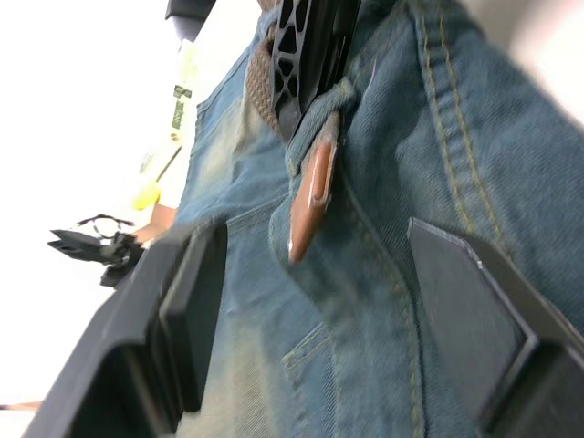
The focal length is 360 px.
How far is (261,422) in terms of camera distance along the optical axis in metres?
0.196

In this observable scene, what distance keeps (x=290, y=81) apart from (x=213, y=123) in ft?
1.048

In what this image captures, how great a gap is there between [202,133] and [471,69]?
41.8 cm

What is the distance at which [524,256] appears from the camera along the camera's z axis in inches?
3.61

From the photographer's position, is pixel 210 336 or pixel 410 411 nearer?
pixel 210 336

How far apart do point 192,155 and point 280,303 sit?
34.3 centimetres

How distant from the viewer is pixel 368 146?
132 millimetres

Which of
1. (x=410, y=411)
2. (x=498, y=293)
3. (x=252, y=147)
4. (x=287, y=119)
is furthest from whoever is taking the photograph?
(x=252, y=147)

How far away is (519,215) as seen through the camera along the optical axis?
0.097m

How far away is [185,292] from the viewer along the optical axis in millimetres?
67

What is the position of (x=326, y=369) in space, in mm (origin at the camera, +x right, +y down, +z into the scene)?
(16, 67, 161)

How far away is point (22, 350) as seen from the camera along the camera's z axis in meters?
0.512

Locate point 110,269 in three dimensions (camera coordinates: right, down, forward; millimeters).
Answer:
(-236, 66, 469)

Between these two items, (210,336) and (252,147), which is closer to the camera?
(210,336)

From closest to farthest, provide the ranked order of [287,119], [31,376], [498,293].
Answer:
[498,293] → [287,119] → [31,376]

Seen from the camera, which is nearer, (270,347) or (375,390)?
(375,390)

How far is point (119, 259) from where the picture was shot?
0.469 meters

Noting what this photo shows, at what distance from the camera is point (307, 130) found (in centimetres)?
15.5

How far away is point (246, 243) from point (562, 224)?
20.0cm

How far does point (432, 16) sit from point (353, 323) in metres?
0.119

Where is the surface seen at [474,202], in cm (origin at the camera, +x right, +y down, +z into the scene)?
(5.5, -0.5, 10.7)

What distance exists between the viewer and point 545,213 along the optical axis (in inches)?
3.65
